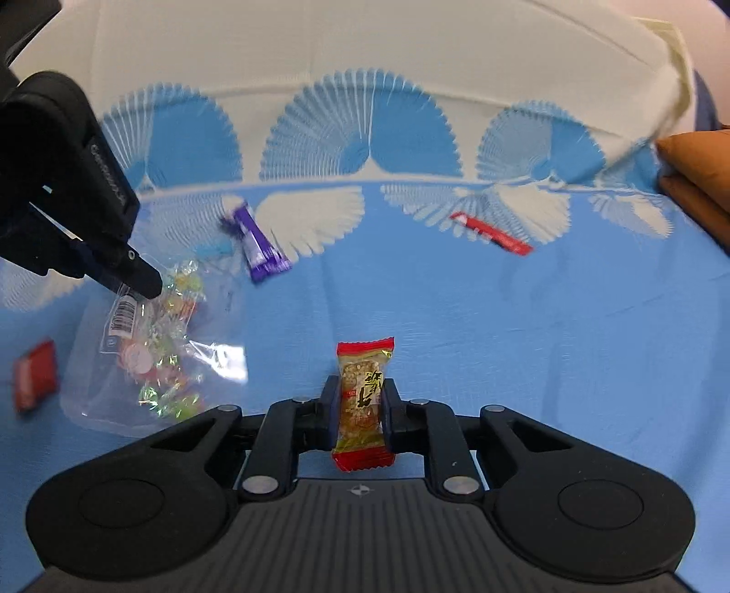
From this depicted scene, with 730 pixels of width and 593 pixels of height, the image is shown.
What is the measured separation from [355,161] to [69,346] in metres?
0.39

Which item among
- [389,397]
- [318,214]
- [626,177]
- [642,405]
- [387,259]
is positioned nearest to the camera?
[389,397]

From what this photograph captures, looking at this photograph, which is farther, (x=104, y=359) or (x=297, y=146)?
(x=297, y=146)

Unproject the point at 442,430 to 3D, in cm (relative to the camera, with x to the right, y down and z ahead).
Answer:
(2.0, 3.1, 8.1)

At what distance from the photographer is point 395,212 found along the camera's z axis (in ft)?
1.25

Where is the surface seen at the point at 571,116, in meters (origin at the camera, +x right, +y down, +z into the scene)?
(0.361, -0.329, 0.441)

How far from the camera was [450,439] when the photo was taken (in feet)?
0.25

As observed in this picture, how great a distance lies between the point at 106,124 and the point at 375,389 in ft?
1.61

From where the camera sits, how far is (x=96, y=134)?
0.09m

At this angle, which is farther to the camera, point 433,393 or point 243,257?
point 243,257

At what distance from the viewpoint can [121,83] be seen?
0.30 metres

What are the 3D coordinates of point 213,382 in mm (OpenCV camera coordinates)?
(-97, 49, 204)

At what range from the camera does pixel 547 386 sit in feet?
0.66

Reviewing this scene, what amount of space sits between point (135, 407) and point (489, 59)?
0.59 meters

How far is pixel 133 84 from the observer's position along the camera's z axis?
308mm

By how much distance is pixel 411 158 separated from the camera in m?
0.43

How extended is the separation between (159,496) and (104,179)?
0.12 meters

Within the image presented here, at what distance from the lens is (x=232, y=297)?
26.8 cm

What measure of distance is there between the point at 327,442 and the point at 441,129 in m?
0.46

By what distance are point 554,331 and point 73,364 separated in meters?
0.39

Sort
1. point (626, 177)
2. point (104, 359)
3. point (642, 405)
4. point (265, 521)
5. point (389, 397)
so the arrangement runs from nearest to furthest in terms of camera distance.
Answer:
point (265, 521), point (389, 397), point (642, 405), point (104, 359), point (626, 177)

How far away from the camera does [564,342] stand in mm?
231

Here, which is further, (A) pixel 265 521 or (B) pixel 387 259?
(B) pixel 387 259
